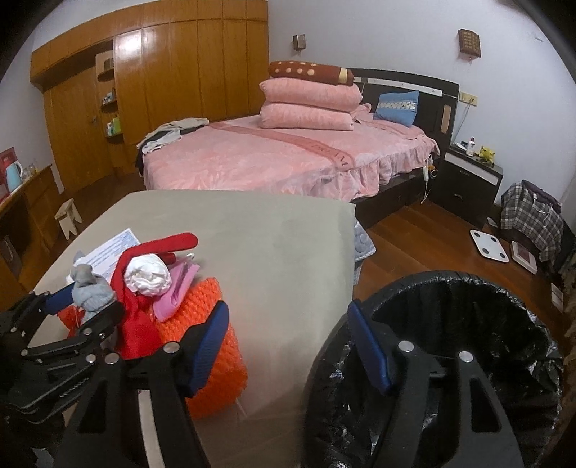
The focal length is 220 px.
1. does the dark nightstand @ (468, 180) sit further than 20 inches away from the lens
Yes
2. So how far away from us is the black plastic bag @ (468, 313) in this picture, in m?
0.221
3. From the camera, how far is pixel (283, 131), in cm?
117.7
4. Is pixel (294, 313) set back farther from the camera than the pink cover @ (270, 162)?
No
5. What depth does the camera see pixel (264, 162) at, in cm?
74.0
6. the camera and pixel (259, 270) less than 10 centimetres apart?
No
